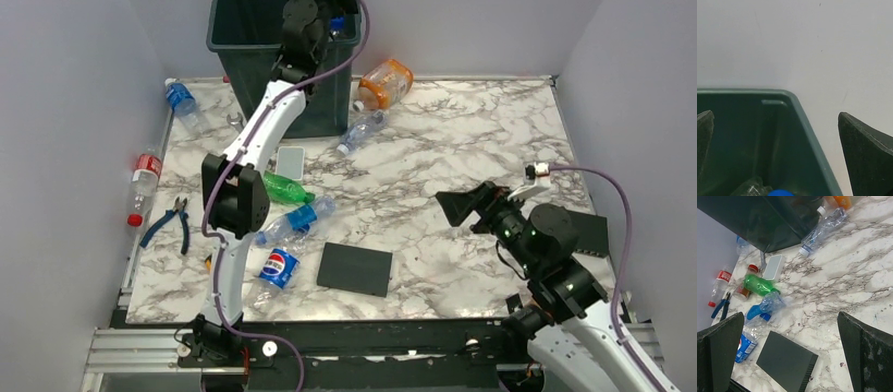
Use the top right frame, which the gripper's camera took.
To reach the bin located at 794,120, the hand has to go right.
